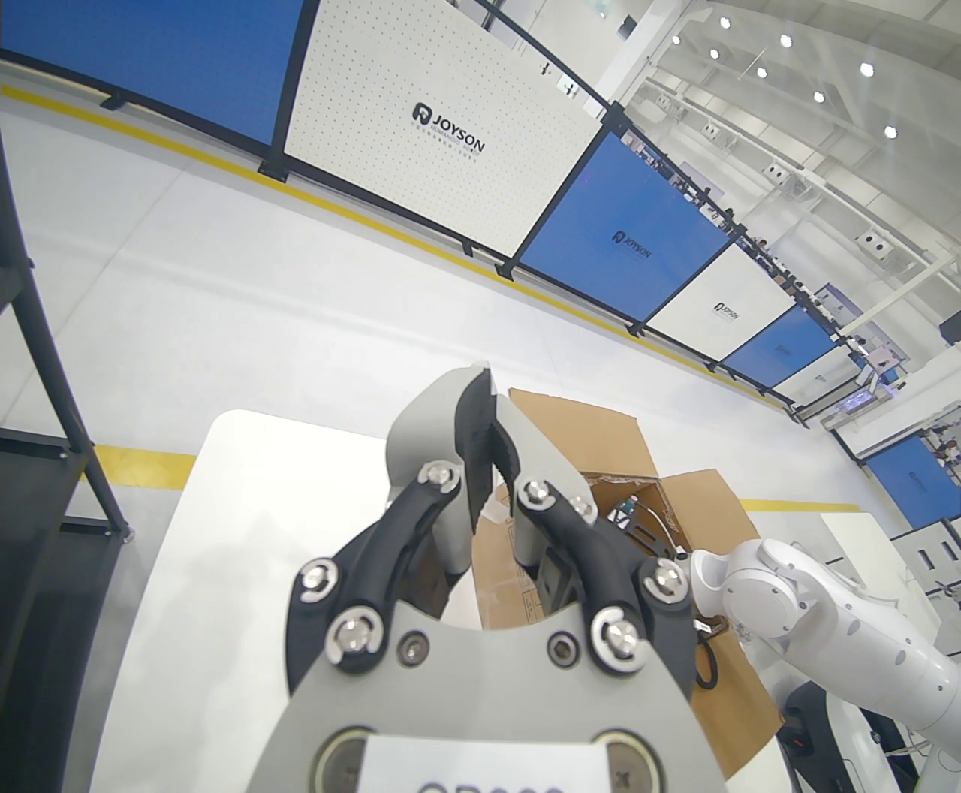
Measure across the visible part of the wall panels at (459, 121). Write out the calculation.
True span ≈ 142.5 cm
Edges: (306, 50), (568, 173)
Span in pixels = sqrt((568 - 306)^2 + (173 - 50)^2) = 289 px
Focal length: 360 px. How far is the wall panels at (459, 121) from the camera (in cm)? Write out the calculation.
Depth = focal length * true span / span in pixels = 360 * 142.5 / 289 = 177.5 cm
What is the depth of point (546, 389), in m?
1.973
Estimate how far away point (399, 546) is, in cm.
7.7
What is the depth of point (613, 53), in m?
3.215
